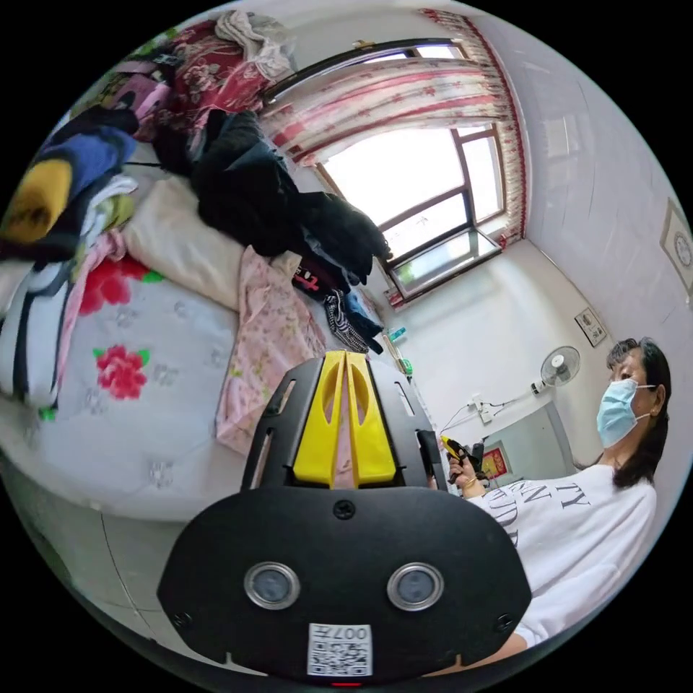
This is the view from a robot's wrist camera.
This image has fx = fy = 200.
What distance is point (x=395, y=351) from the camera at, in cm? Depth: 219.3 cm.
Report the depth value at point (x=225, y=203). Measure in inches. Its depth is about 16.0 in.
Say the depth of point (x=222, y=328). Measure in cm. 39.1 cm.
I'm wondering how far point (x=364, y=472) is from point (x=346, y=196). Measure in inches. 82.2 in
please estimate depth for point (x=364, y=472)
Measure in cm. Point (x=364, y=472) sits about 6.2 cm away.
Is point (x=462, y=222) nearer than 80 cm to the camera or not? no
